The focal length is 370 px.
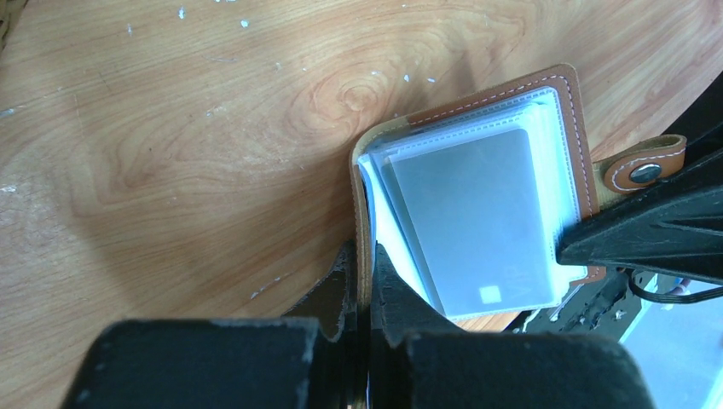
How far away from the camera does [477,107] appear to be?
138 millimetres

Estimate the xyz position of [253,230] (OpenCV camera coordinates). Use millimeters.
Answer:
(-40, 8, 130)

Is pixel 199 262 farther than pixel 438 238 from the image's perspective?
No

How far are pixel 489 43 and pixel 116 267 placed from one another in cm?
18.2

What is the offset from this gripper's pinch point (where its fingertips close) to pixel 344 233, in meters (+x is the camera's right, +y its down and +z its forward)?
(-0.008, -0.007, 0.002)

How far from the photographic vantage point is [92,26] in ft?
0.313

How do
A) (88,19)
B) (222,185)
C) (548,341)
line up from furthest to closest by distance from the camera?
(222,185) > (88,19) > (548,341)

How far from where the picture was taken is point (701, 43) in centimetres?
33.7

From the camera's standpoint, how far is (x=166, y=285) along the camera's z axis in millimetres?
117

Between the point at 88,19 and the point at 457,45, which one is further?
the point at 457,45

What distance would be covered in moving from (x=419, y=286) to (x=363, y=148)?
6.8 centimetres

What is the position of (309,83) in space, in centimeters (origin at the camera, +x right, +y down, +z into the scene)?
(-2.1, -4.5, 13.2)

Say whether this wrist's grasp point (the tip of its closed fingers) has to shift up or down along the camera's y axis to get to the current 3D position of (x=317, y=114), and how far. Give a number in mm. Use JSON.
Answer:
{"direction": "up", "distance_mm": 52}

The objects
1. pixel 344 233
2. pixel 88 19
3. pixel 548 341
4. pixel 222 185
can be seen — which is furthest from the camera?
pixel 344 233

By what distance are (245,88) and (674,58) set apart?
365 millimetres

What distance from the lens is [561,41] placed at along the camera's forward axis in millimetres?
213

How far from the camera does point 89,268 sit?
0.342 ft

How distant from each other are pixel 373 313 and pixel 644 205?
116mm

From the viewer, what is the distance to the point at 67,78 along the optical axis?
9.5 centimetres

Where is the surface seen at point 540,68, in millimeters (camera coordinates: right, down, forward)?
(97, -79, 206)

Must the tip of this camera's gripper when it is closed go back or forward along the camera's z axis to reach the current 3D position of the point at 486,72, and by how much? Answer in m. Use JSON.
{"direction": "forward", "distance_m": 0.033}

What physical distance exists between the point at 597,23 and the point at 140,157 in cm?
26.7

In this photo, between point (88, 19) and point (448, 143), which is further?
point (448, 143)

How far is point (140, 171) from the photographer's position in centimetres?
10.7

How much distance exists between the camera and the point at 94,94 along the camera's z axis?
3.87 inches

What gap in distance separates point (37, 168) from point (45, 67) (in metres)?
0.026

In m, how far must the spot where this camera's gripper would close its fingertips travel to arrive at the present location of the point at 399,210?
0.022
